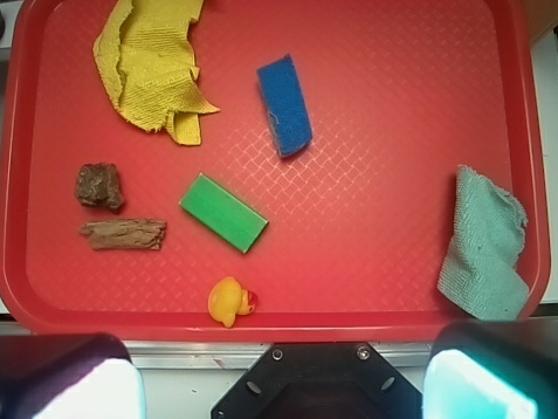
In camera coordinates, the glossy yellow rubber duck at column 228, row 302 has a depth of 27.5 centimeters.
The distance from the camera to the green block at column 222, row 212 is 29.5 centimeters.
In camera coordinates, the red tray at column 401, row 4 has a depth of 32.3 centimeters.
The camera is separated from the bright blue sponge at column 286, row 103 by 30.2 centimeters.
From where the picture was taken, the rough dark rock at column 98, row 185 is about 29.0 centimeters away.
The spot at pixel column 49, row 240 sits 30.2 centimeters from the camera.
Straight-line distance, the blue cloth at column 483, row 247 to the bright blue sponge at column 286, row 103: 18.1 centimeters.
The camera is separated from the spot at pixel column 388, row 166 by 30.9 centimeters.
